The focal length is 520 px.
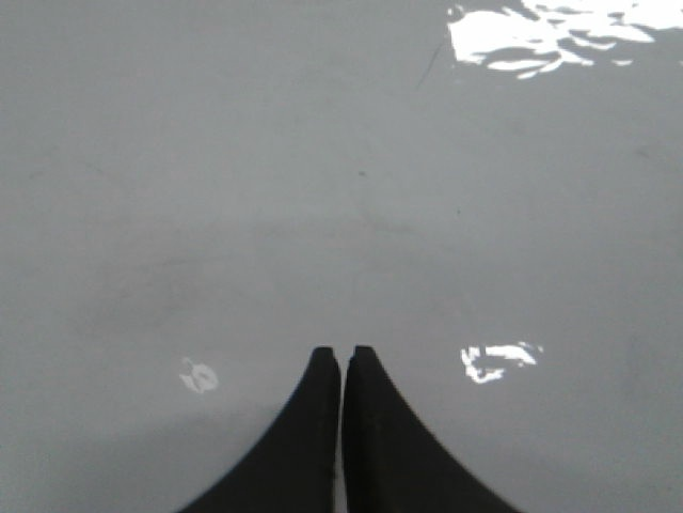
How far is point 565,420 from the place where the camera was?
0.446ft

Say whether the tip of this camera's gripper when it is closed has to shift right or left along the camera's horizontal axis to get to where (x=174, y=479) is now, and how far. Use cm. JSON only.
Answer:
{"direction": "left", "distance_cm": 4.6}

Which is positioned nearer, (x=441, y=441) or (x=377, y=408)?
(x=377, y=408)

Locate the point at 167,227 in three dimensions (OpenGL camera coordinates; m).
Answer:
(-0.052, 0.002, -0.158)

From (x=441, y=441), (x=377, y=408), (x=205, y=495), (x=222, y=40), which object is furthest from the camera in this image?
(x=222, y=40)

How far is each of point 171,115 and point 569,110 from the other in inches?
4.57

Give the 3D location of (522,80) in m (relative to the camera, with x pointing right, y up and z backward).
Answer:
(0.051, 0.044, -0.151)

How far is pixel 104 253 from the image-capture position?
160 mm

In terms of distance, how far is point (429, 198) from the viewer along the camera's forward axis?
0.486ft

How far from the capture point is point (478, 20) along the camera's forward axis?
15.4 cm

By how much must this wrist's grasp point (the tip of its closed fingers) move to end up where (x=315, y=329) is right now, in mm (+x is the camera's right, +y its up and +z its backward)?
(-7, 6, -31)

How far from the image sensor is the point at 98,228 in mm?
161

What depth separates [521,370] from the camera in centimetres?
14.0

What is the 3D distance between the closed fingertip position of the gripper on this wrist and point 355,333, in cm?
3.0

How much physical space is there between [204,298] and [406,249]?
6.0 cm

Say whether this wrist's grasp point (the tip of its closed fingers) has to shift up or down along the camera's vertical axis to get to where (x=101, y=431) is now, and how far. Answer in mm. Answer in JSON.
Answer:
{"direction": "down", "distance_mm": 23}

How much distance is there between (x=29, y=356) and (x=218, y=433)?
6.3cm

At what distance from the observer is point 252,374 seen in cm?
14.9

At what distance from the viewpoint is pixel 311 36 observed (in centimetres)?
15.8

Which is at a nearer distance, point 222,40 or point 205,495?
point 205,495

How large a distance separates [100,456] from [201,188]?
82 mm

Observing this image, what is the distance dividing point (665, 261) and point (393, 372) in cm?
7.7

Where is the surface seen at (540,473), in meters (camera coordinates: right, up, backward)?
(0.051, -0.061, -0.135)

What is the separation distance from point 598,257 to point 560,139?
0.111 ft

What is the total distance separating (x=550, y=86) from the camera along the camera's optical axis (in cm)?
15.0

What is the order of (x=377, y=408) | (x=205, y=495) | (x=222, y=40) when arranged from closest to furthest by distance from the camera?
(x=205, y=495) → (x=377, y=408) → (x=222, y=40)

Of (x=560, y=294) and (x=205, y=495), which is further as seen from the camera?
(x=560, y=294)
